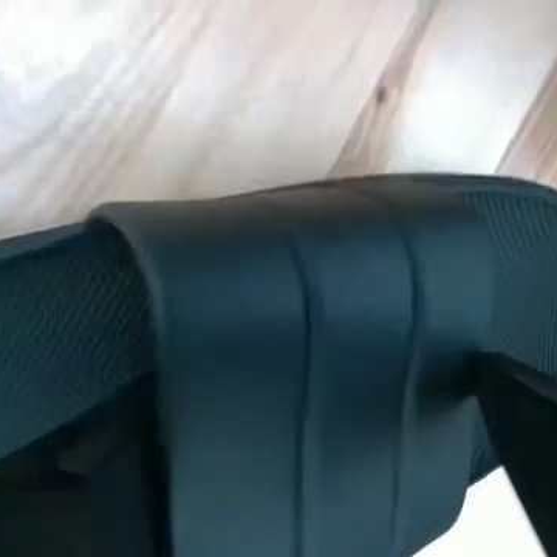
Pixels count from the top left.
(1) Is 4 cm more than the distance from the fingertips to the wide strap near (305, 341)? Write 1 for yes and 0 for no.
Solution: 1
